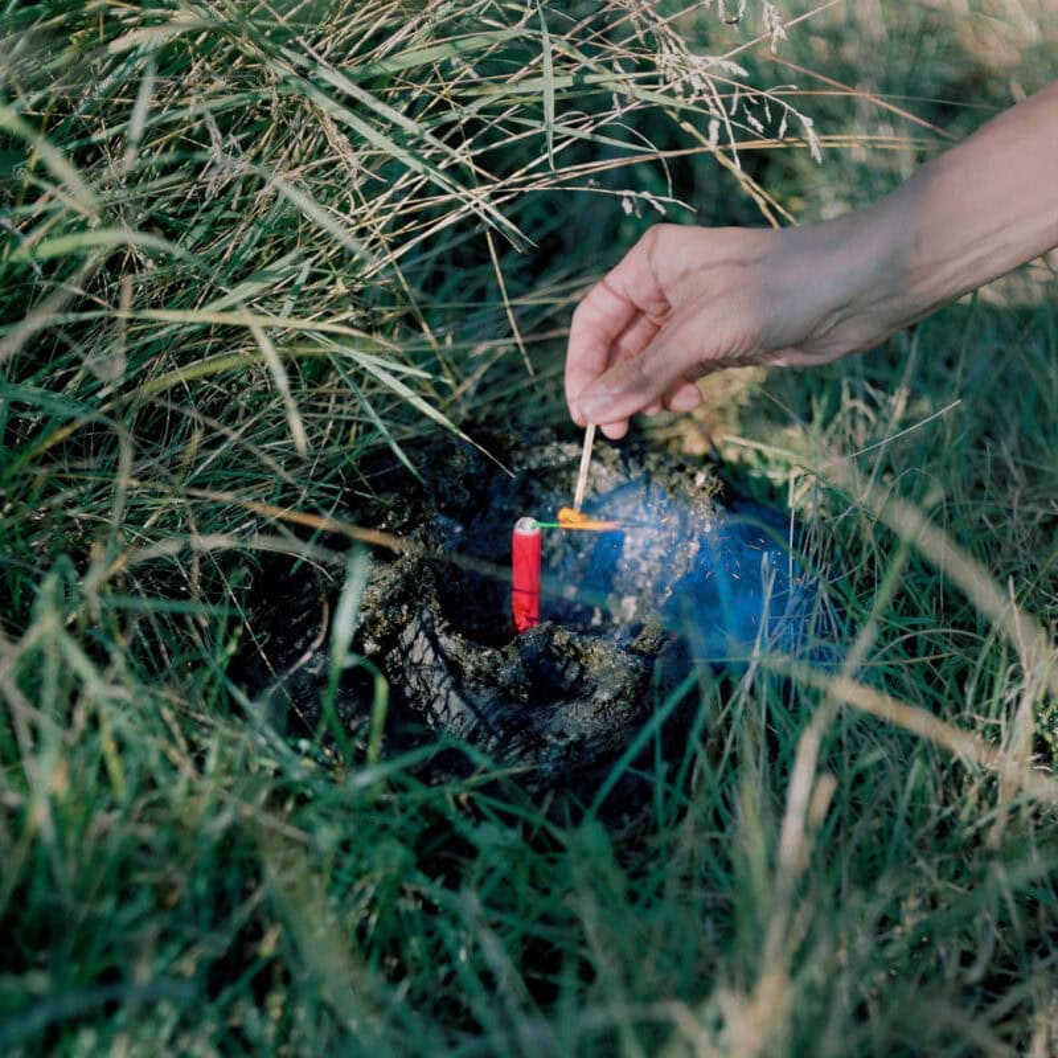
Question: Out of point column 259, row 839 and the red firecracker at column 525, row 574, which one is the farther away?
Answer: red firecracker at column 525, row 574

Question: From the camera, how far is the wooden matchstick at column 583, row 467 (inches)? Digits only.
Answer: 27.7

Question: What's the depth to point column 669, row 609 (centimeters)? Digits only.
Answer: 72.3

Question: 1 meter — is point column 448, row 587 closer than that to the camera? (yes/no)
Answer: yes

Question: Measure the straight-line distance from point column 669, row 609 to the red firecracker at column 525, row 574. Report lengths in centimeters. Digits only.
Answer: 6.9

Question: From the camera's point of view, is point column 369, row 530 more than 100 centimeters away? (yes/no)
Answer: no

